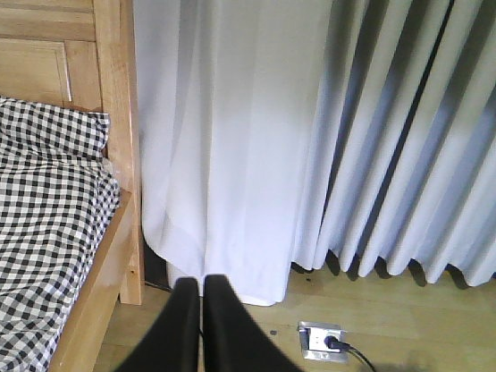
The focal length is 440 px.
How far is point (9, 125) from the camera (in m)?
0.92
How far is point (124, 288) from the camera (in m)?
1.26
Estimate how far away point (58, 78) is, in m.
0.94
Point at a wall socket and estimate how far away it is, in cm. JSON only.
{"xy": [314, 333], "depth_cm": 121.6}
